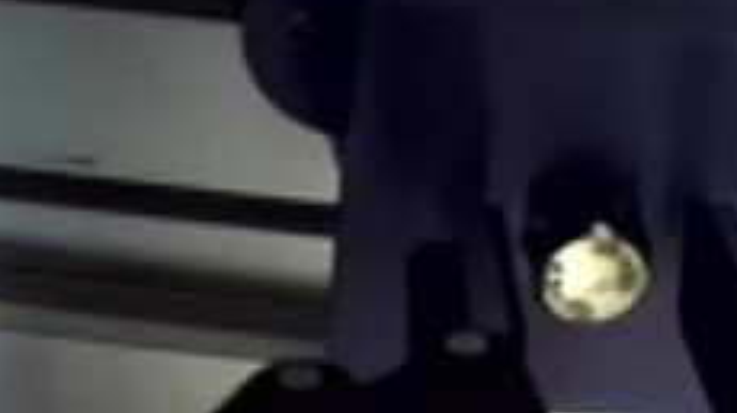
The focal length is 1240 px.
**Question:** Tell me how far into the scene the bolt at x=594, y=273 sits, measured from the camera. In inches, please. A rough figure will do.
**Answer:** 7 inches

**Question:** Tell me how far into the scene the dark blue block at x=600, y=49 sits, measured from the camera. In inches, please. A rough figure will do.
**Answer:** 7 inches

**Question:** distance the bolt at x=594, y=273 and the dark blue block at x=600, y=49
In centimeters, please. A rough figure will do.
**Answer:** 3 centimeters

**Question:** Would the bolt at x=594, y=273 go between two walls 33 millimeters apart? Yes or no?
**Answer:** yes

